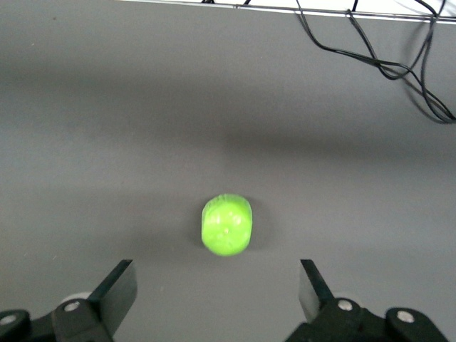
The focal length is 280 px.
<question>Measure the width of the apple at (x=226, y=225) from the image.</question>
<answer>Probably around 6.2 cm.</answer>
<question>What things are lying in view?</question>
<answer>A shiny bright green, apple-like object and some black cables are on a grey surface.</answer>
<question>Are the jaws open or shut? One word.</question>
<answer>Open</answer>
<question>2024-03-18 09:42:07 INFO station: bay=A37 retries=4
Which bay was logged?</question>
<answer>The logged bay was A37.</answer>
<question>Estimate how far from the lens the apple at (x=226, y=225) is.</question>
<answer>32.3 cm from the camera.</answer>
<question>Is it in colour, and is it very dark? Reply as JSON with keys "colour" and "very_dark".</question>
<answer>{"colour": true, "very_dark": false}</answer>
